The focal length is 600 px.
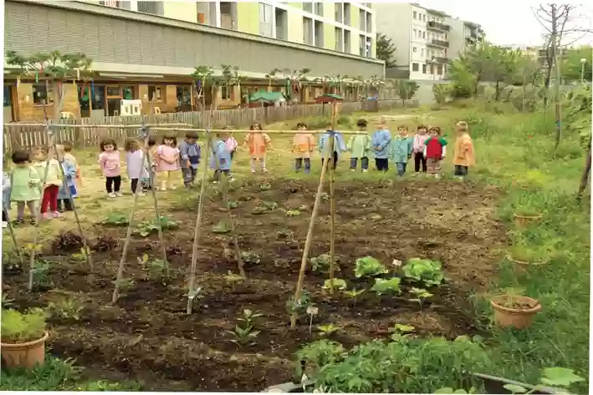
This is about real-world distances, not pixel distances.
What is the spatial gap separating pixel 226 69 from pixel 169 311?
272 centimetres

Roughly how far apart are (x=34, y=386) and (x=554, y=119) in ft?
15.7

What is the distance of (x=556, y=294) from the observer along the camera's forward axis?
12.9 feet

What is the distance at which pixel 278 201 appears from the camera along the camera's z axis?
272 inches

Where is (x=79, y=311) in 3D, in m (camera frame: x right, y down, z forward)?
(-1.44, 0.76, 4.00)

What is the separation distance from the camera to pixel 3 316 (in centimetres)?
352

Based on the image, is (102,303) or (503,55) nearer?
(102,303)

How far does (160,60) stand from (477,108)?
3.24 meters

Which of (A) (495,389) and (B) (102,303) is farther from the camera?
(B) (102,303)

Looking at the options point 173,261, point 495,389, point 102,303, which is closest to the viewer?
point 495,389

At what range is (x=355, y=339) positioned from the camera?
11.7 ft

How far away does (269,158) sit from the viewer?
7.83 meters

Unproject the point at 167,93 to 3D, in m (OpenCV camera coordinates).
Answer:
(-1.25, -1.02, 5.85)

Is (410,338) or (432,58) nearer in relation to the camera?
(410,338)

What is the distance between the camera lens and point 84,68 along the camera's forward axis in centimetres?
560

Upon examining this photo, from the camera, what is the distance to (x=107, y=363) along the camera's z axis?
3.38 m

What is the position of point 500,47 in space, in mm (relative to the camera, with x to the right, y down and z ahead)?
(1666, -1229, 4902)

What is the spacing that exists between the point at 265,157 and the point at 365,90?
2.22m

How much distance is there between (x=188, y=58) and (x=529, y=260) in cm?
356

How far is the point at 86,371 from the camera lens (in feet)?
10.9

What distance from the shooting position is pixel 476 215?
5.77m

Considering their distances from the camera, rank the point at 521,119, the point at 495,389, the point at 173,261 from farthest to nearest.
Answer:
the point at 521,119
the point at 173,261
the point at 495,389

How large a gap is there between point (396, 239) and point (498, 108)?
1898 mm
